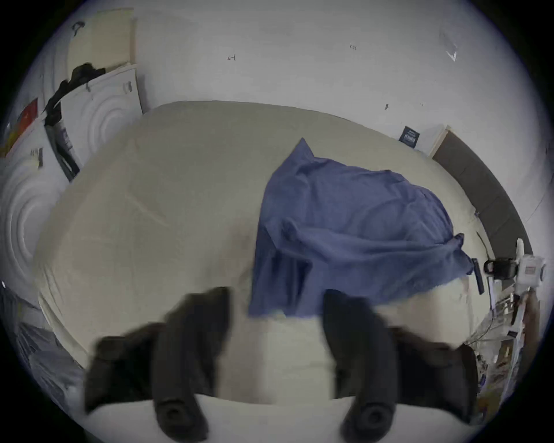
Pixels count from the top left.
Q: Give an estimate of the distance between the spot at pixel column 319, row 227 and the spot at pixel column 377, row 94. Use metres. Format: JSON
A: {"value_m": 1.047}
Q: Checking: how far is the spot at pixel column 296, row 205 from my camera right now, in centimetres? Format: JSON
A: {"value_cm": 28.1}
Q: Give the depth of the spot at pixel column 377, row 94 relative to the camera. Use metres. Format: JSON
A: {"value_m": 0.676}
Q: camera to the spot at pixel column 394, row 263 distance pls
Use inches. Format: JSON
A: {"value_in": 9.5}
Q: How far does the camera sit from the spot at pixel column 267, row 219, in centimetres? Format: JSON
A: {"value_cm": 26.4}
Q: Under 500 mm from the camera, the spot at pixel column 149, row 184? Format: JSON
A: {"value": true}
